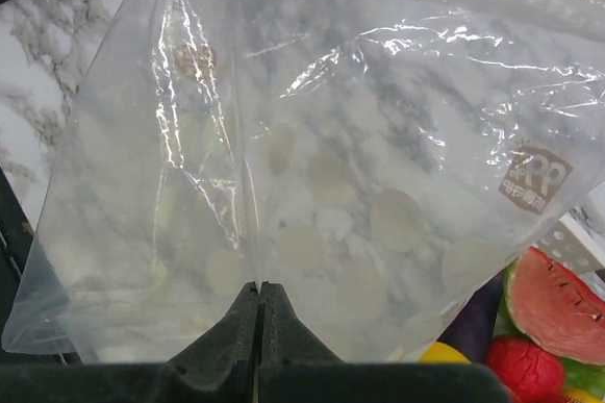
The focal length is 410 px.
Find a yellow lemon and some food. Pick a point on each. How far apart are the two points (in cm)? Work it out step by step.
Yellow lemon: pixel (440, 350), depth ~ 30.9 cm
Food: pixel (554, 308), depth ~ 32.2 cm
Difference across the image ~ 10.1 cm
Depth difference = 32.2 - 30.9 = 1.3 cm
Straight-line distance = sqrt(difference across the image**2 + depth difference**2) = sqrt(10.1**2 + 1.3**2) = 10.2 cm
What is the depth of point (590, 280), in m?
0.36
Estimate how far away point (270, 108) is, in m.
0.44
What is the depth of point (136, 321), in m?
0.34
